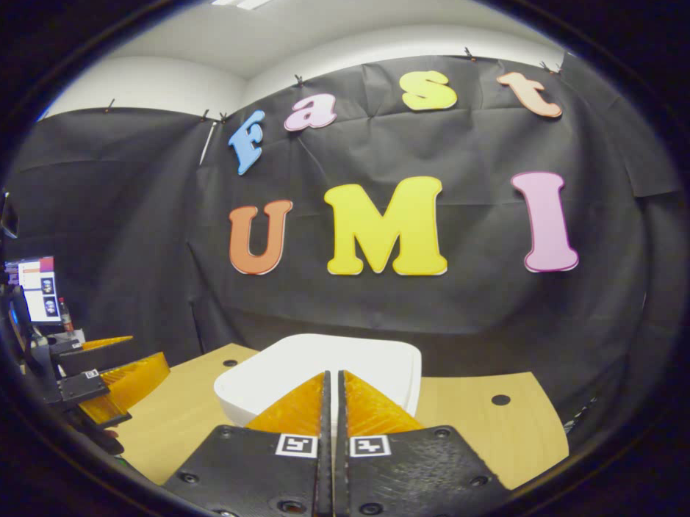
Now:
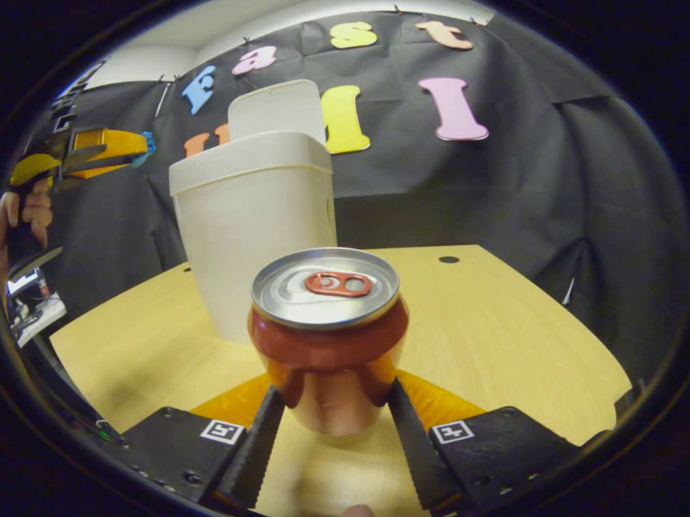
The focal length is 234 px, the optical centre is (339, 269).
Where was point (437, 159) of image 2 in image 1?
[519, 295]
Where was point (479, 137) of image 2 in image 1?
[568, 267]
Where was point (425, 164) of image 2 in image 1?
[506, 300]
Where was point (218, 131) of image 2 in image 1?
[268, 209]
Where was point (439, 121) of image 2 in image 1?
[529, 243]
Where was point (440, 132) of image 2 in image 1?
[529, 261]
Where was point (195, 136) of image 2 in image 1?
[241, 208]
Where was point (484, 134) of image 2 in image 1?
[574, 261]
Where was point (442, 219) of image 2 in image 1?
[506, 356]
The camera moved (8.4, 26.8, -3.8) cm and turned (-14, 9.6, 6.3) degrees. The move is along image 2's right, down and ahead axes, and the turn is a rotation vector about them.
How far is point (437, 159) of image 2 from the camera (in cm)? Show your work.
In image 1: (519, 295)
Lens distortion: too large to triangulate
Depth by eye ≈ 57.3 cm
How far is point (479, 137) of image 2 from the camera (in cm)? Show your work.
In image 1: (568, 267)
Lens distortion: too large to triangulate
Depth by eye ≈ 49.3 cm
